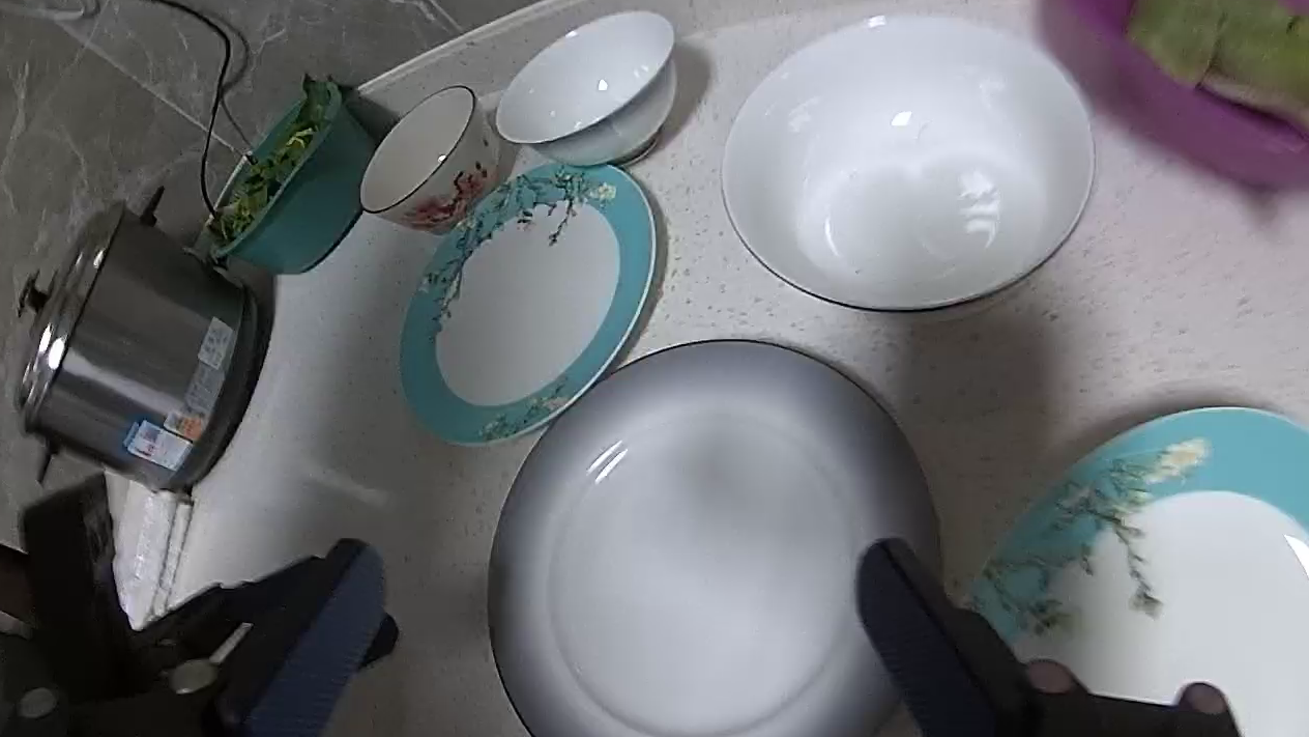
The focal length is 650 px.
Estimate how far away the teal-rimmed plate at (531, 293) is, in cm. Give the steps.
Actual size ~ 17.9 cm
Edge pixels: (418, 418), (637, 185)
Size in the image = sqrt((637 - 418)**2 + (418 - 185)**2) = 320 px
Distance = focal length * actual size / size in the image = 650 * 17.9 / 320 = 36.4 cm
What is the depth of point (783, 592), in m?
0.219
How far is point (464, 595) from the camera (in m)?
0.300
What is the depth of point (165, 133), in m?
0.550
